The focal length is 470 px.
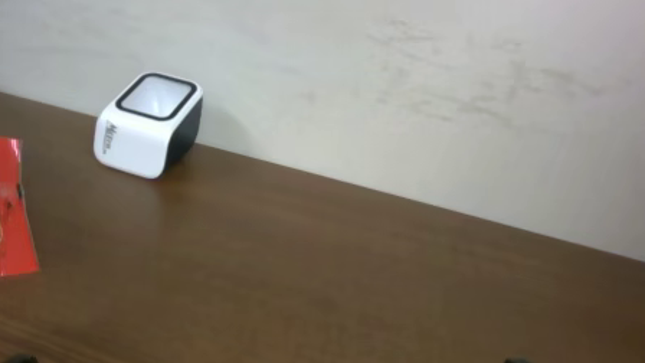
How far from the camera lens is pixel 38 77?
0.640 m

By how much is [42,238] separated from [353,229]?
31.6cm

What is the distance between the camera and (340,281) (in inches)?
17.13

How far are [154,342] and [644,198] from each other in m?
0.596

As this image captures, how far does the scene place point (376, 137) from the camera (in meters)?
0.617

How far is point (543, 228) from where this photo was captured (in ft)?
2.097

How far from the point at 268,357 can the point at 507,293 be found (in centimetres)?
27.9

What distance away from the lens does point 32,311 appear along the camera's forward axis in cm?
30.4

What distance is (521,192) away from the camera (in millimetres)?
624

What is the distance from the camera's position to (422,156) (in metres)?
0.619

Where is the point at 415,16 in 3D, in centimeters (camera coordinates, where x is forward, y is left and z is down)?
(55.8, -10.4, -18.7)

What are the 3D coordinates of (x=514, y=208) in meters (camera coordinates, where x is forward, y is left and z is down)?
(0.632, -0.245, 0.035)

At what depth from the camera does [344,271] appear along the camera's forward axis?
451 mm

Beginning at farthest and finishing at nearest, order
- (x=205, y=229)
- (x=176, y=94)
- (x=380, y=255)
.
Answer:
(x=176, y=94) → (x=380, y=255) → (x=205, y=229)

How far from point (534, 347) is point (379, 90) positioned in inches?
13.03

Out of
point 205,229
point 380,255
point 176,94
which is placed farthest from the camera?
point 176,94

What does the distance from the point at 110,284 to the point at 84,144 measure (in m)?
0.277

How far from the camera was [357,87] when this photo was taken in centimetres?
59.6

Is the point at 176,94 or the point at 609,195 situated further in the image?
the point at 609,195

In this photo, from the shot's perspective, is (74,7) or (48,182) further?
(74,7)

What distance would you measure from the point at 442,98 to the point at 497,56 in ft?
0.238

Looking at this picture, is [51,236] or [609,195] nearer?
[51,236]

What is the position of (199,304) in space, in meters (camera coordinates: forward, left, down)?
(0.357, 0.098, 0.098)
